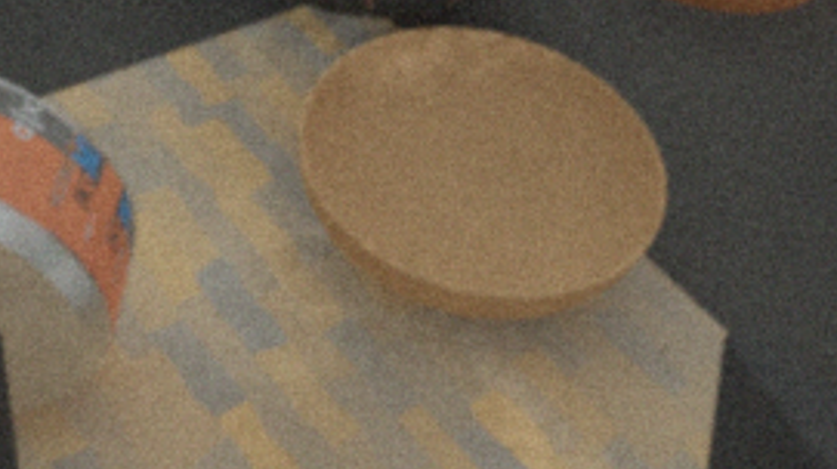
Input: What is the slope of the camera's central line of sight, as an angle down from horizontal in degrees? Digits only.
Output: 49
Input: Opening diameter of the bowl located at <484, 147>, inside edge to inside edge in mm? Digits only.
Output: 98
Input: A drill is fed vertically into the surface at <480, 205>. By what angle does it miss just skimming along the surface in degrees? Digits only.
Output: 90
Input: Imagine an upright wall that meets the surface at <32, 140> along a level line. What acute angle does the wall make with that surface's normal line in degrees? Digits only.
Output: 37
